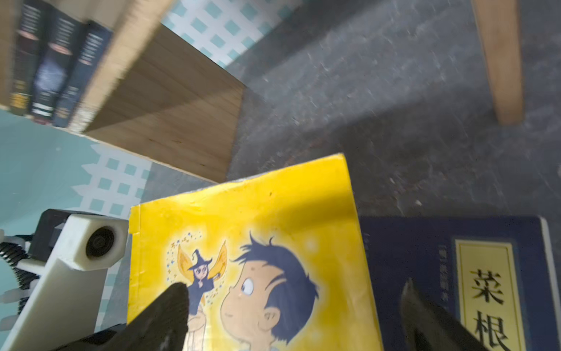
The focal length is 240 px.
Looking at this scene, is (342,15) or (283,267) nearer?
(283,267)

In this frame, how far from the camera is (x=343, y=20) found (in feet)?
1.10

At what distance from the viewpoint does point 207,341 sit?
134 millimetres

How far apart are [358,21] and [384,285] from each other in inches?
11.91

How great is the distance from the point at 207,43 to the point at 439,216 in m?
0.61

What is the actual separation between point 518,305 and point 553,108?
124 millimetres

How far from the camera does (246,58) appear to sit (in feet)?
1.73

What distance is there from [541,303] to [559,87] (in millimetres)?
133

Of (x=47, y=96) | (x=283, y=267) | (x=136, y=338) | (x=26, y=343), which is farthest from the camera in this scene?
(x=47, y=96)

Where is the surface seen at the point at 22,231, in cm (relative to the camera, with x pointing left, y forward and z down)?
(62.1, 63.2, 12.5)

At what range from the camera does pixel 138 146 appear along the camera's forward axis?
13.55 inches

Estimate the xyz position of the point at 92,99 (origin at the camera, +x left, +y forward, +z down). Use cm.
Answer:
(16.4, 22.0, -6.3)

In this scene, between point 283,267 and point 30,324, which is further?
point 30,324

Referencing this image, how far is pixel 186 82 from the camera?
0.40 m

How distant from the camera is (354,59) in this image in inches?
11.72

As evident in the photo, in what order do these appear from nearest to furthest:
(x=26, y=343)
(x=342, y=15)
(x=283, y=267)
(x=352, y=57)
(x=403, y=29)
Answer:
(x=283, y=267), (x=26, y=343), (x=403, y=29), (x=352, y=57), (x=342, y=15)

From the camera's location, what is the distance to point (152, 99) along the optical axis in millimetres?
362

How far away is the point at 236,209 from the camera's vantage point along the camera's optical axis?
13.8 cm

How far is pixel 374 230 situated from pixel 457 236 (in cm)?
6.3

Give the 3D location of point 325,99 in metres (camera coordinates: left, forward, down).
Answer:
(-0.060, 0.314, -0.094)

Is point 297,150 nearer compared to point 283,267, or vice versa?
point 283,267

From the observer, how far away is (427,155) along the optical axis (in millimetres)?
204

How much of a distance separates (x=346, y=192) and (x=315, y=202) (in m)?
0.02
